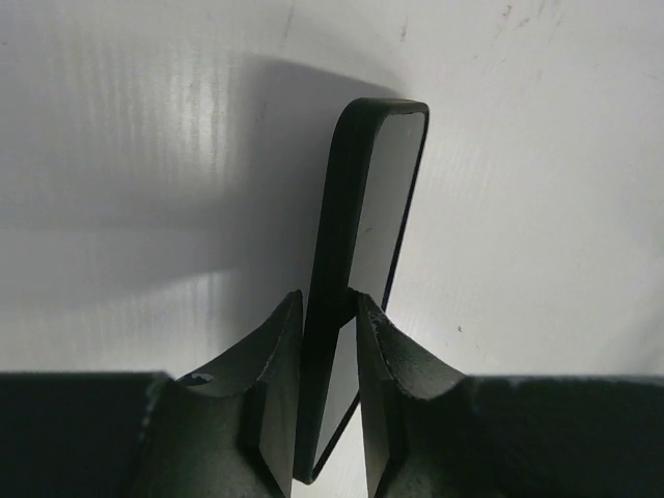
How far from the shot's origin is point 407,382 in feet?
0.232

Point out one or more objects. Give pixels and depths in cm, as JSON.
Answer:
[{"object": "phone", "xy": [365, 197], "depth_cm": 12.7}]

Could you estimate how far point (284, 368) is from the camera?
3.67 inches

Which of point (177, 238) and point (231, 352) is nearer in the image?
point (231, 352)

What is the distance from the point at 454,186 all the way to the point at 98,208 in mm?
158

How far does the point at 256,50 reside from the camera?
0.129 metres

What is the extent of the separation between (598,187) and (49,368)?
33.3 cm

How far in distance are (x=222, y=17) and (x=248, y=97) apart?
2.4 cm

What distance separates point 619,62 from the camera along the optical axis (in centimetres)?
23.6

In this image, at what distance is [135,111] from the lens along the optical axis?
0.389 feet

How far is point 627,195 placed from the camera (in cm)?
31.9

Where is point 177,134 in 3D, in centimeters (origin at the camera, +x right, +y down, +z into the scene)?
(-4.9, -3.8, 12.7)

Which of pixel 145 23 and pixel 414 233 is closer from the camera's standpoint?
pixel 145 23

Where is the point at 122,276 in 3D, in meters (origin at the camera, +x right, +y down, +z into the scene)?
(-0.072, 0.007, 0.137)

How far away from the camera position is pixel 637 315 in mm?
477

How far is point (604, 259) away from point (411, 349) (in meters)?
0.336

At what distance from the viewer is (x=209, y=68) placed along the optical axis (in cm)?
12.4

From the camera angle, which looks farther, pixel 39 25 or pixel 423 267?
pixel 423 267
